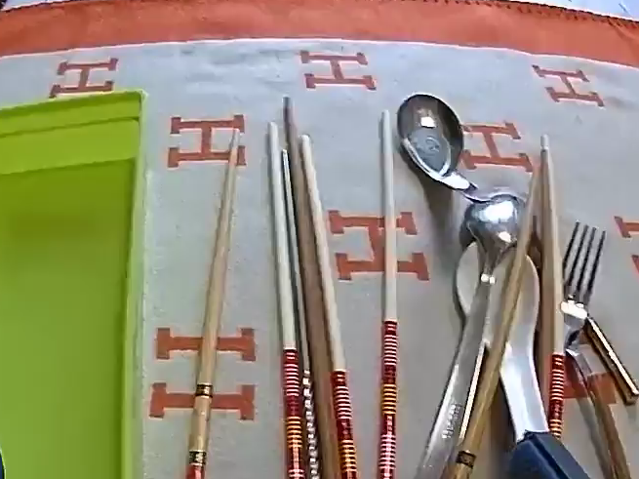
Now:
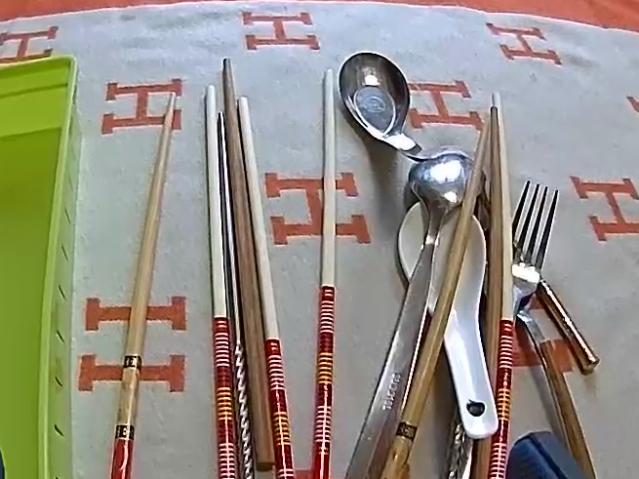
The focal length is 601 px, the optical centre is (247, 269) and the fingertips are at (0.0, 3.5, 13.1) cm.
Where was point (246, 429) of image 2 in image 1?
[314, 457]
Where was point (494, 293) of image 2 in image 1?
[546, 328]
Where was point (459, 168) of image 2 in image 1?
[511, 209]
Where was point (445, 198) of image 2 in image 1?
[499, 238]
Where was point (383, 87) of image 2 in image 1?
[438, 128]
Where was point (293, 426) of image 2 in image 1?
[359, 454]
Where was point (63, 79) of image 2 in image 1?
[134, 112]
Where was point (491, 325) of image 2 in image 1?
[543, 359]
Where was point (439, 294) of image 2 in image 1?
[496, 330]
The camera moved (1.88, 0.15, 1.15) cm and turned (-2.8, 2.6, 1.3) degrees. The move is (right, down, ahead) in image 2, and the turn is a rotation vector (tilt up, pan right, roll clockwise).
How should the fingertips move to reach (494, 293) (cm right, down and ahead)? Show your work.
In image 1: (546, 328)
Lens distortion: too large to triangulate
Depth ≈ 24.9 cm
Right of the camera ≈ 10.9 cm
Down from the camera ≈ 1.0 cm
Offset = (right, down, depth) - fingertips = (10.9, 1.0, 24.9) - (0.0, 3.5, 13.1) = (10.9, -2.5, 11.8) cm
Between the fingers? no
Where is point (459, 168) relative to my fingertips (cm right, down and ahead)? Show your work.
In image 1: (511, 209)
Lens distortion: too large to triangulate
Depth ≈ 29.2 cm
Right of the camera ≈ 10.9 cm
Down from the camera ≈ -5.2 cm
Offset = (right, down, depth) - fingertips = (10.9, -5.2, 29.2) - (0.0, 3.5, 13.1) = (10.9, -8.7, 16.1) cm
Between the fingers? no
